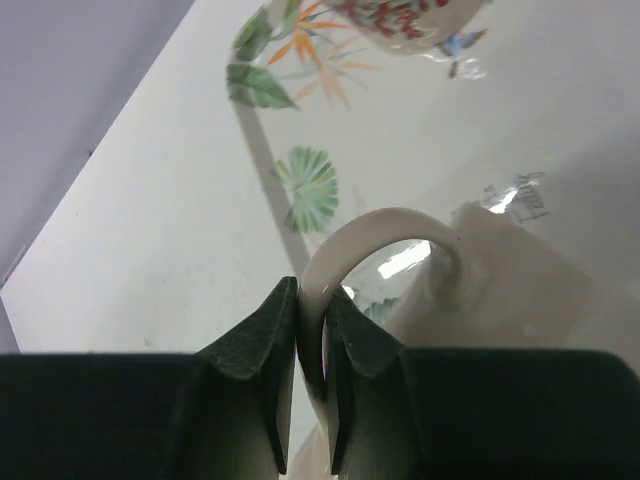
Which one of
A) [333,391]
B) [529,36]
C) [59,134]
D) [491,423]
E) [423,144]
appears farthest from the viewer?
[59,134]

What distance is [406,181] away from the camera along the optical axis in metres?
0.267

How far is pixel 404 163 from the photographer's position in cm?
26.7

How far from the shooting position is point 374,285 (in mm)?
293

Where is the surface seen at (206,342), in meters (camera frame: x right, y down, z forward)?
(-0.122, 0.114, 0.431)

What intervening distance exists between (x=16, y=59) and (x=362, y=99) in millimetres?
331

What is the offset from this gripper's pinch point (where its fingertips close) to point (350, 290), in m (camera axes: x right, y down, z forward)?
(0.028, 0.021, 0.156)

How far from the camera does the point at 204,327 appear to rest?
428 millimetres

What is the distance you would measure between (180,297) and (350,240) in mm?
380

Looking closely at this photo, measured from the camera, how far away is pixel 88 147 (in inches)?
20.90

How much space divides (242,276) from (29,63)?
11.38 inches

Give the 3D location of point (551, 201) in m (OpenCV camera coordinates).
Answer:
(0.131, -0.021, 0.218)

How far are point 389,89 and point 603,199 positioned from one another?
0.144 meters

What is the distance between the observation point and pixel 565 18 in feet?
0.672

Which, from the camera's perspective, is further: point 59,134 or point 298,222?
point 59,134

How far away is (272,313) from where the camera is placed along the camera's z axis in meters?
0.105

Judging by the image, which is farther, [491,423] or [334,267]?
[334,267]

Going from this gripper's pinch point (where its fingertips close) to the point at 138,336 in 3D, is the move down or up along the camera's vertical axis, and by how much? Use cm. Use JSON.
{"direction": "down", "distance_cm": 11.0}

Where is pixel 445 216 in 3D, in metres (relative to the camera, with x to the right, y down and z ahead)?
(0.082, -0.014, 0.254)

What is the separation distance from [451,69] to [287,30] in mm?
141

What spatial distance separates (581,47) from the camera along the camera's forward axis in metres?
0.202

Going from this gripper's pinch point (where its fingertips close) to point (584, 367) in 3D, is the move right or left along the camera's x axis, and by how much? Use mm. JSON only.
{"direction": "right", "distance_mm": 26}

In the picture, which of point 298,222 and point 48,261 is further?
point 48,261

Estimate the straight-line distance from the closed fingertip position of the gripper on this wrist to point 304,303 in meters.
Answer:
0.034

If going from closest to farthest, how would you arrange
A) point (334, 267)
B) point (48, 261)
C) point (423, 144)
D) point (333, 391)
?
1. point (333, 391)
2. point (334, 267)
3. point (423, 144)
4. point (48, 261)

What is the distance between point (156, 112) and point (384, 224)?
39.4 centimetres

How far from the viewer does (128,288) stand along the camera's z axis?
0.511 meters
